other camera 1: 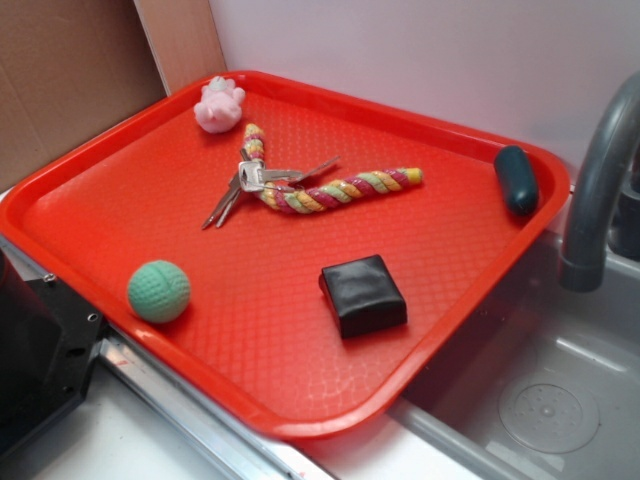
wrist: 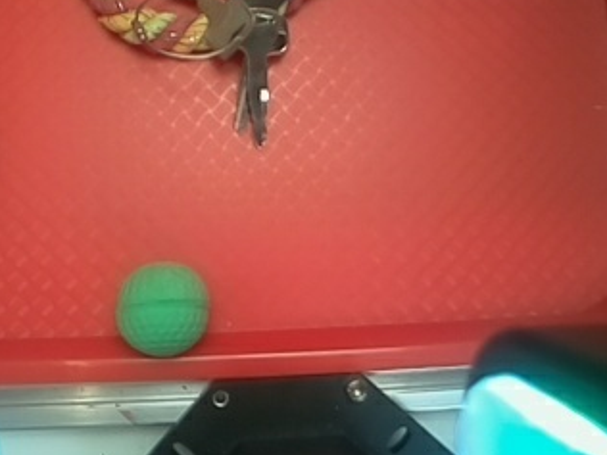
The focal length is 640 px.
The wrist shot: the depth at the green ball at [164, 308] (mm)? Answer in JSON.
{"value_mm": 260}
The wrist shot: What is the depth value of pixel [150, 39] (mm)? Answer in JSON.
{"value_mm": 281}
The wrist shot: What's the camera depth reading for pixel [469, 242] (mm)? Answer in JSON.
{"value_mm": 308}
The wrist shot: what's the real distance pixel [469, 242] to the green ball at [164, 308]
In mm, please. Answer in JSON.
{"value_mm": 146}
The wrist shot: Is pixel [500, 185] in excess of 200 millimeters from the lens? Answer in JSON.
{"value": true}
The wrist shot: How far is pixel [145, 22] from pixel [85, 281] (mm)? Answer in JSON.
{"value_mm": 123}
